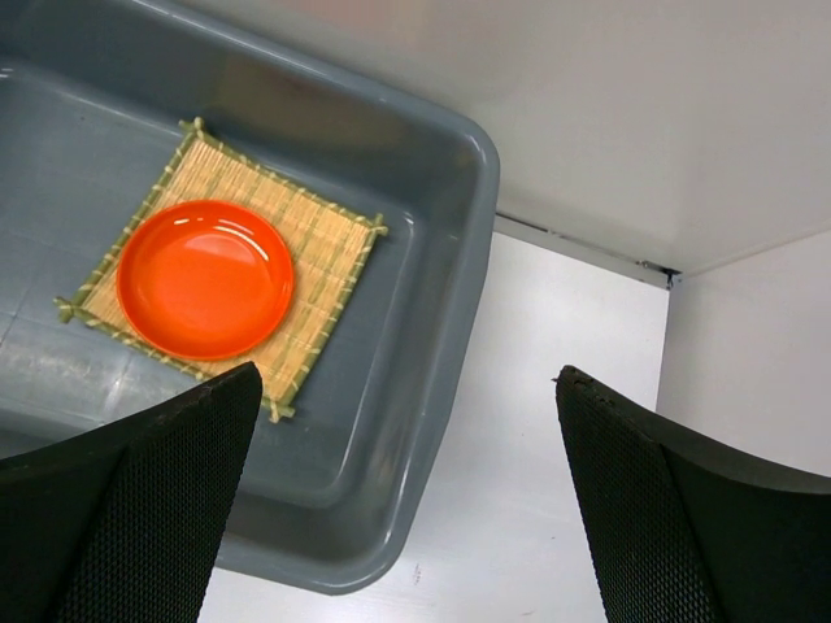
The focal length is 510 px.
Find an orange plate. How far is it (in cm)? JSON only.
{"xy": [205, 273], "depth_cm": 47.7}
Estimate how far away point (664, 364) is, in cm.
58.7
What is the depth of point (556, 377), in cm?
55.5
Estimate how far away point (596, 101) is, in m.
0.385
